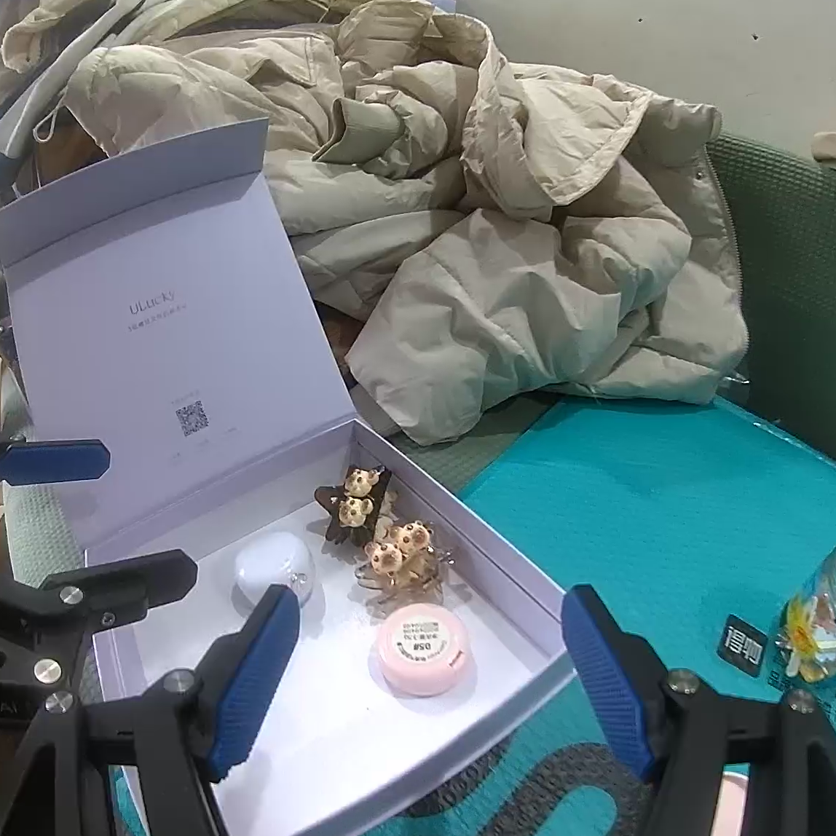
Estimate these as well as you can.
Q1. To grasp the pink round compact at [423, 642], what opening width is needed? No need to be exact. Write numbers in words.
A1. five centimetres

